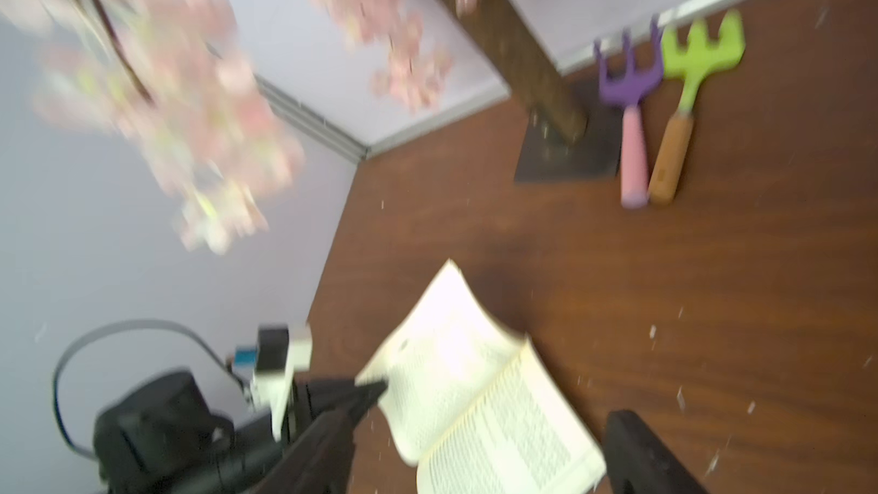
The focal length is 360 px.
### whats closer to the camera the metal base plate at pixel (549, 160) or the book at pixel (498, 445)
It's the book.

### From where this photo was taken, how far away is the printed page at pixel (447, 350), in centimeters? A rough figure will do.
It's about 40 centimeters away.

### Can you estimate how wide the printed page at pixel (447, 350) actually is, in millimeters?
Something like 114 millimeters.

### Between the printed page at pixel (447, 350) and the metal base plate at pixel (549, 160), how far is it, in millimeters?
About 256 millimeters apart.

